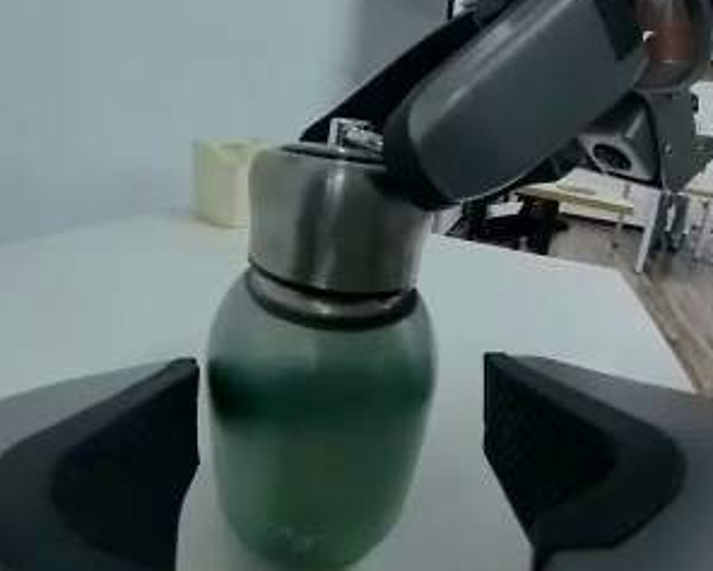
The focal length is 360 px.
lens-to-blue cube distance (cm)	Not in the image
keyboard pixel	Not in this picture
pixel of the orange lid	Not in view
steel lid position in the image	<338, 215>
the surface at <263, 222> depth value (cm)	10.3
